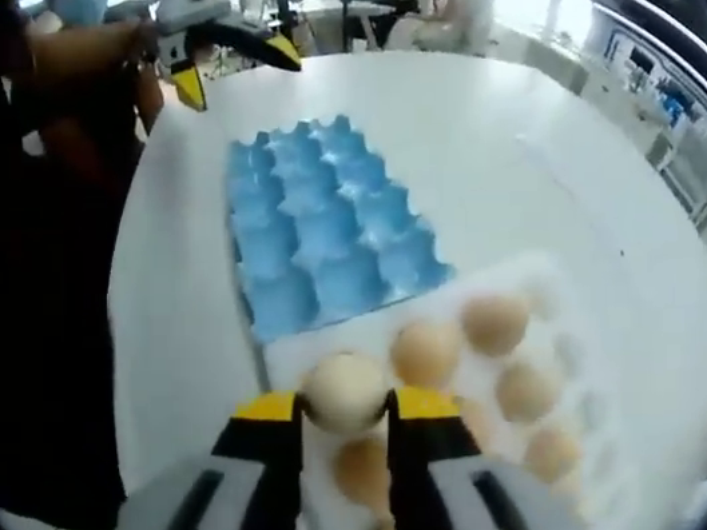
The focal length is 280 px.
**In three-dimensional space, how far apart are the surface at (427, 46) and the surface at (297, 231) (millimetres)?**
Approx. 2238 mm.

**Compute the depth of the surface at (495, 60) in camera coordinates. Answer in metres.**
Approx. 0.643 m.

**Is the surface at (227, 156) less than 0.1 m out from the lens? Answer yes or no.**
No.

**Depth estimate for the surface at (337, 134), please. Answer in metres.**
Approx. 0.292 m.

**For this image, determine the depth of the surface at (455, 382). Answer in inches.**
Approx. 5.7 in.

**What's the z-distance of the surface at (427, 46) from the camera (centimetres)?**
Approx. 160.0 cm.

